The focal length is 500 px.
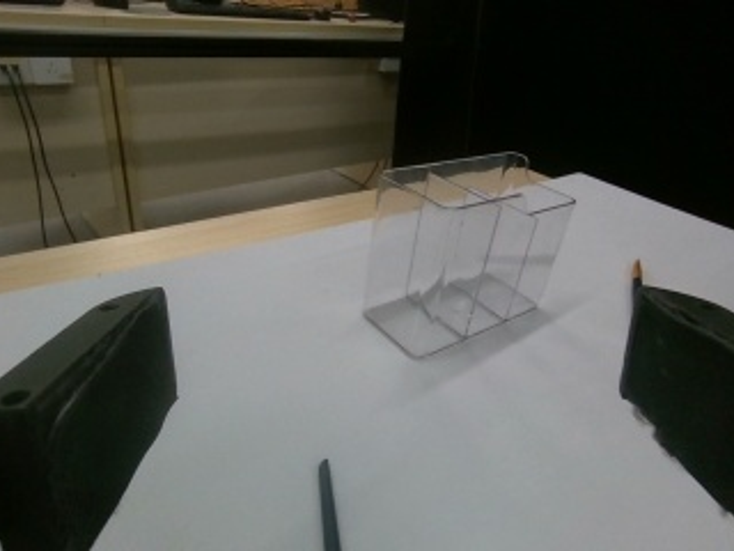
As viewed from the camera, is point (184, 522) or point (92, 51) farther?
point (92, 51)

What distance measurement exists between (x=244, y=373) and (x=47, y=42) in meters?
0.88

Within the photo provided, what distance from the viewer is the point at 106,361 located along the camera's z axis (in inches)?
2.63

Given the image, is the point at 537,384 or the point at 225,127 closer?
the point at 537,384

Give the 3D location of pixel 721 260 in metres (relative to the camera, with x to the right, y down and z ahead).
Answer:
(0.337, -0.014, 0.483)

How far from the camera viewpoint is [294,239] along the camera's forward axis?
0.42m

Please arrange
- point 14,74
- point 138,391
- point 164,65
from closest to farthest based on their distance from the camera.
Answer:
point 138,391, point 14,74, point 164,65

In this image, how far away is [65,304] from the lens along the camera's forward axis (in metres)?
0.31

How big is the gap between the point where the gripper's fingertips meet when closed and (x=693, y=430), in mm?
60

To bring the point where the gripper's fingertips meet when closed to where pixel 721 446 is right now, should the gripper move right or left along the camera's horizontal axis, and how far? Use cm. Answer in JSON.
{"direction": "right", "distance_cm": 4.2}

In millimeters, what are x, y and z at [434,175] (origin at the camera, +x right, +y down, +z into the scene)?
(42, -63, 315)

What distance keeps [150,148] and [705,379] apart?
1.52 metres

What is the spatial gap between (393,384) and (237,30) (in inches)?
41.33

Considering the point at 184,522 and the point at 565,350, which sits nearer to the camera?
the point at 184,522

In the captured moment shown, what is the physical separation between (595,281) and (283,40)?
3.003 ft

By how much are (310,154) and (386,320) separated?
1540 mm

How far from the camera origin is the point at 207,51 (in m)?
0.99

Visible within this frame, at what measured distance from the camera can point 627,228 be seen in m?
0.53

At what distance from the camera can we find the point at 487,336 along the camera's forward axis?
33.5cm

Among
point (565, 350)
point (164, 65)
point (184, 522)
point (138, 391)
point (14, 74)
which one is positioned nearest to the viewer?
point (138, 391)

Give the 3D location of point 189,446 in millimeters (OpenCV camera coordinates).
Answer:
(-84, 81, 231)

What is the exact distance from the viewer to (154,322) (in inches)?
3.18

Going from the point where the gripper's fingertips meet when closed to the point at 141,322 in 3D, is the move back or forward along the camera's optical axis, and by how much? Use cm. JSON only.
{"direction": "back", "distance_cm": 3.7}

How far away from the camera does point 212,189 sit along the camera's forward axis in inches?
62.17

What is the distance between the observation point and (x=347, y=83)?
5.698 feet

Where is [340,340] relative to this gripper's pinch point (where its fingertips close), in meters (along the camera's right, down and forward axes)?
(-0.022, 0.033, 0.199)

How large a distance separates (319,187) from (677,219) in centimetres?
165.5
